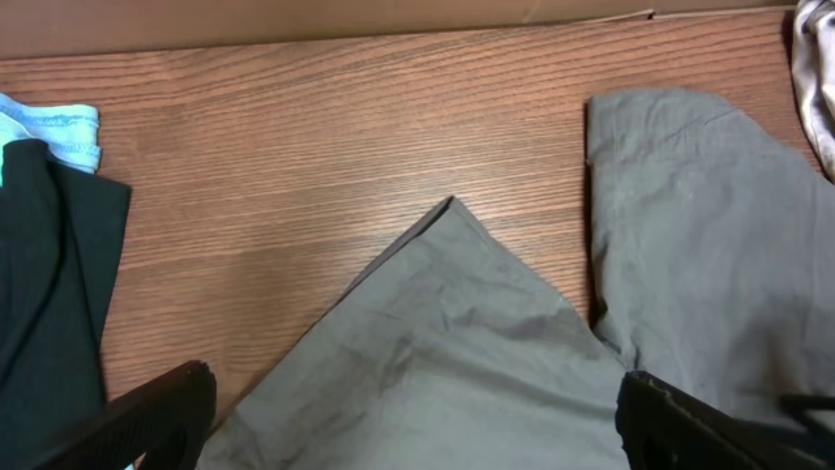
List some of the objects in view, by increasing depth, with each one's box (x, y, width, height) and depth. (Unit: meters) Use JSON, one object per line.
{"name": "black cloth", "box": [0, 140, 130, 329], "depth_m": 0.288}
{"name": "light blue cloth", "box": [0, 94, 100, 80], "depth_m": 0.305}
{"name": "gray cloth", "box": [198, 90, 637, 380], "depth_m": 0.363}

